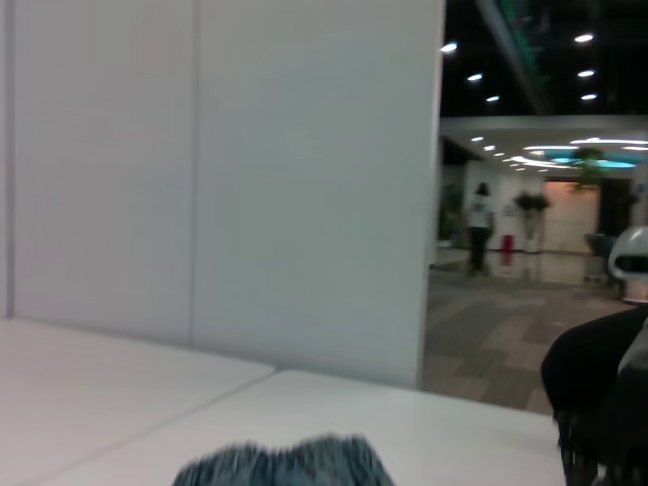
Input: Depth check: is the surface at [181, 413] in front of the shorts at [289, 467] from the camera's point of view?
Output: No
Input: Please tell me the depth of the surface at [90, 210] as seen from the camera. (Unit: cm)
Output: 109.0cm from the camera.
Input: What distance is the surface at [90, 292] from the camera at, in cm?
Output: I'd say 110.2cm.
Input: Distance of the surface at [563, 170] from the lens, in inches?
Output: Roughly 212.1in from the viewpoint.
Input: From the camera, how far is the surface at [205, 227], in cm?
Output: I'd say 100.7cm.
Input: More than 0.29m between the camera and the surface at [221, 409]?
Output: Yes
